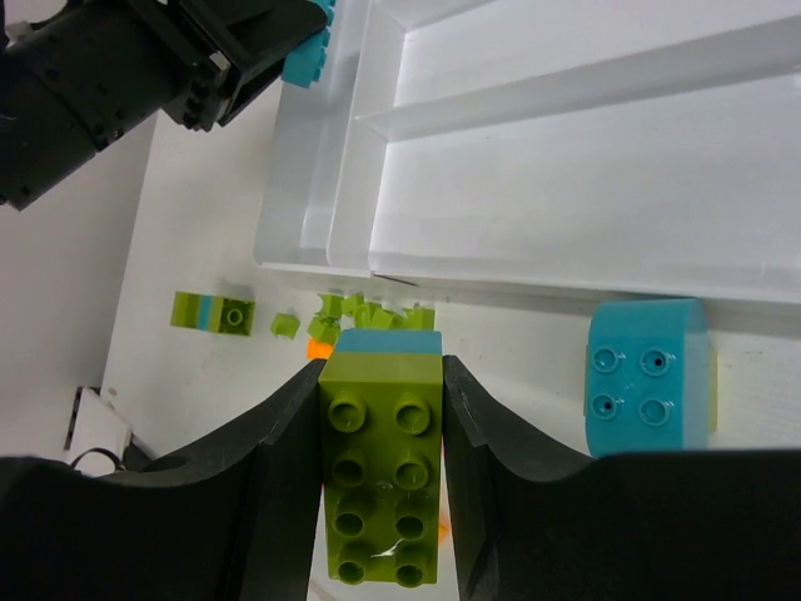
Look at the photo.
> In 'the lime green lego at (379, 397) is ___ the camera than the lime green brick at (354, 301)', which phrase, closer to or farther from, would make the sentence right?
closer to
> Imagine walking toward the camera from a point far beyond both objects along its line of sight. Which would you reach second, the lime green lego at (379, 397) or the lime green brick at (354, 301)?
the lime green lego
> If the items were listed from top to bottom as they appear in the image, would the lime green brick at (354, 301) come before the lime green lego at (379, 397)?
yes
